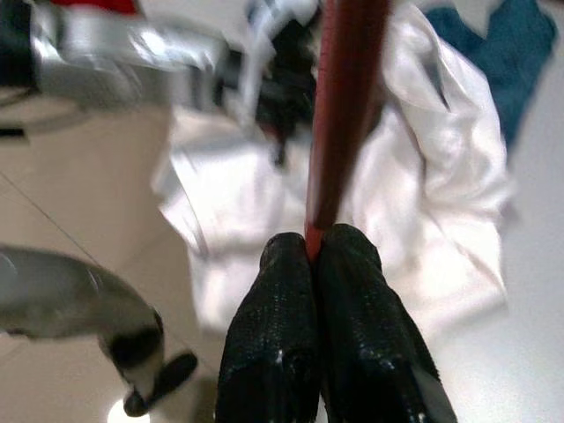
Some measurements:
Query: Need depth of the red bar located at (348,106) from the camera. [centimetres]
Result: 5.7cm
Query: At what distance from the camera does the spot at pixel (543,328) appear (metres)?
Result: 0.248m
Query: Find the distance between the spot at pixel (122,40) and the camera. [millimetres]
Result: 242mm
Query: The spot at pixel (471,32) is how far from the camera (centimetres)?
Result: 52.5cm
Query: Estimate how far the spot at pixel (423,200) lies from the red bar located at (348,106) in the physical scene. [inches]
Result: 9.8in
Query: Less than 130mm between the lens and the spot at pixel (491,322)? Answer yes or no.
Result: no
